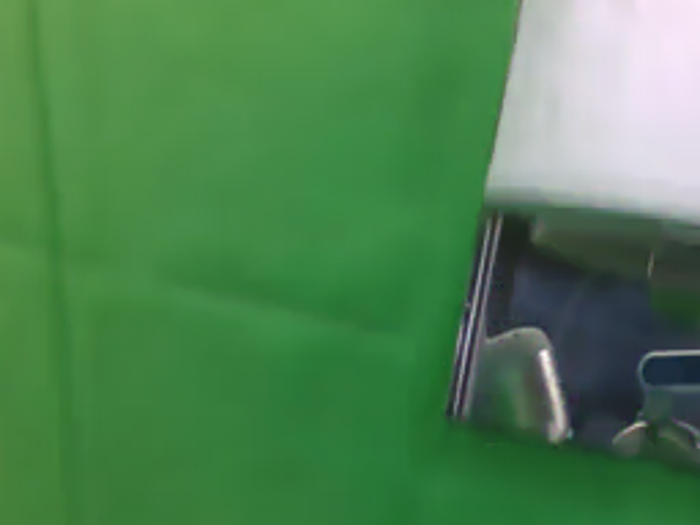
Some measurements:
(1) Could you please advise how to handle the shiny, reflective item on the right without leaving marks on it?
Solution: Hold it gently by its edges.
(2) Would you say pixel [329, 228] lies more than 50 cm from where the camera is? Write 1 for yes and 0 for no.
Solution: 0
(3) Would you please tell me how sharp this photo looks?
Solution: The photo is rather blurry and soft, with little fine detail.
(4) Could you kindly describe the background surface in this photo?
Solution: A plain green surface with faint creases.
